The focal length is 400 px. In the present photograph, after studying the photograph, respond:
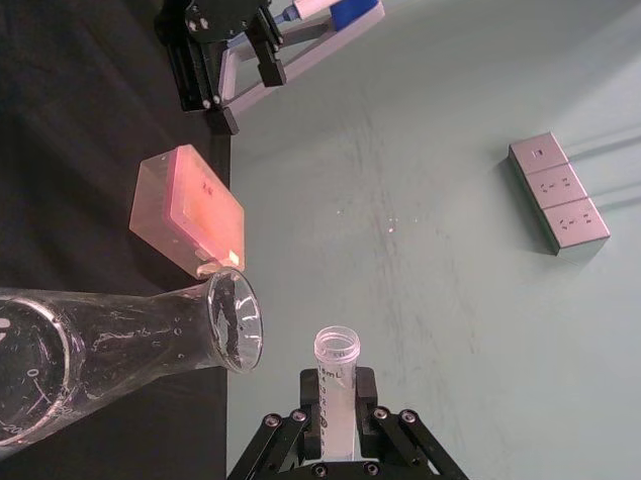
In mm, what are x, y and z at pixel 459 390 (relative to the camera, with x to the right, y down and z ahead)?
(239, 259, 680)

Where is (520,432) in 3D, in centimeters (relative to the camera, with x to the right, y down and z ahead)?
(31.7, 30.5, 62.5)

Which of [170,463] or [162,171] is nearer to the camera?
[170,463]

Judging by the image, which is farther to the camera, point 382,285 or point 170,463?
point 382,285

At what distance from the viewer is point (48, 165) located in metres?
0.28

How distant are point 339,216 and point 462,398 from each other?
1.478ft

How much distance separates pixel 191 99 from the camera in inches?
9.86

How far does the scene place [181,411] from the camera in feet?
1.16

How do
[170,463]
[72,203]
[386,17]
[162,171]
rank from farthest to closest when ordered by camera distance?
[386,17]
[162,171]
[170,463]
[72,203]

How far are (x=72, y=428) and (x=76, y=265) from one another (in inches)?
4.25

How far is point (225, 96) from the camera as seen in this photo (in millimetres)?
602

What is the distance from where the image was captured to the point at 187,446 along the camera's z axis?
0.35 meters

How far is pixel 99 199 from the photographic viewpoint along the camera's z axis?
12.49 inches

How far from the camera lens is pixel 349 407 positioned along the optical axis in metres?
0.15

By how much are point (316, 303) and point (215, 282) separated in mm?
690

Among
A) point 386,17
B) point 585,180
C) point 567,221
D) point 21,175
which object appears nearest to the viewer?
point 21,175

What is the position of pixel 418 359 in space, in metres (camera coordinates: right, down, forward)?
(0.178, 0.218, 0.726)

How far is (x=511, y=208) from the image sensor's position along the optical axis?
0.81 m

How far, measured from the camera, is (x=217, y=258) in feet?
1.29

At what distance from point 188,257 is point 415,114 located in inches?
30.53

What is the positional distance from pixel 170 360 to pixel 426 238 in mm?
732

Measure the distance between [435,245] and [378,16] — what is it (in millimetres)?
443
